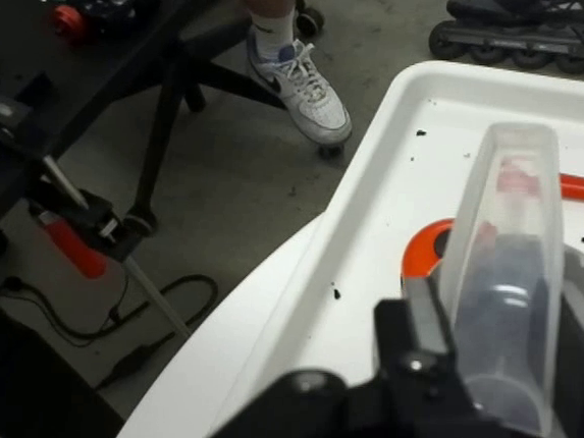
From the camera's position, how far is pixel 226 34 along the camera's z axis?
67.94 inches

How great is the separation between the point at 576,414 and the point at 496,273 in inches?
1.45

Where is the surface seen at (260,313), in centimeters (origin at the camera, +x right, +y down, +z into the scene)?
(-2.0, 6.2, 49.0)

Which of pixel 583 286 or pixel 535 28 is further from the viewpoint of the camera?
pixel 535 28

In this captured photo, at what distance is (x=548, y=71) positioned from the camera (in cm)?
166.0

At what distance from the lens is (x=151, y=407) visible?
0.465 meters

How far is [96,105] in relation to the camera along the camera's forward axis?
20.68 inches

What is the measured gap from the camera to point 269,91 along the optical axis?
172.0 cm

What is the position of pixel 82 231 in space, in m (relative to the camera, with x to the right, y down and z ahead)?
(-0.141, 0.009, 0.518)

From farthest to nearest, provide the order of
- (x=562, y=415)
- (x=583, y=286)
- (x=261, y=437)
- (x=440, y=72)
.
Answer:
(x=440, y=72), (x=583, y=286), (x=562, y=415), (x=261, y=437)

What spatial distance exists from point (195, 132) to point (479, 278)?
170.9 centimetres

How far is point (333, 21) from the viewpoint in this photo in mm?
2003

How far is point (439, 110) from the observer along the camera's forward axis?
1.810 feet

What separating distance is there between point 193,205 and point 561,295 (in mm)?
1557

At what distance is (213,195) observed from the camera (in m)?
1.692

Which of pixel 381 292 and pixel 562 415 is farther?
pixel 381 292

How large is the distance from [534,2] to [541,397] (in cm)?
167.7

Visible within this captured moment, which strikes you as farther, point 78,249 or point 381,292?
point 78,249

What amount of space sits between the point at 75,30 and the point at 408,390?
497mm

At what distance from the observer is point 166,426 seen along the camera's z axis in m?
0.456

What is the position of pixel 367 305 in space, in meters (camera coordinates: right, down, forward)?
(0.048, 0.054, 0.465)

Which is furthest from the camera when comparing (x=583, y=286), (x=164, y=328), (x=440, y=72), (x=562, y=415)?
(x=164, y=328)

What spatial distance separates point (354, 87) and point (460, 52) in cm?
26.5
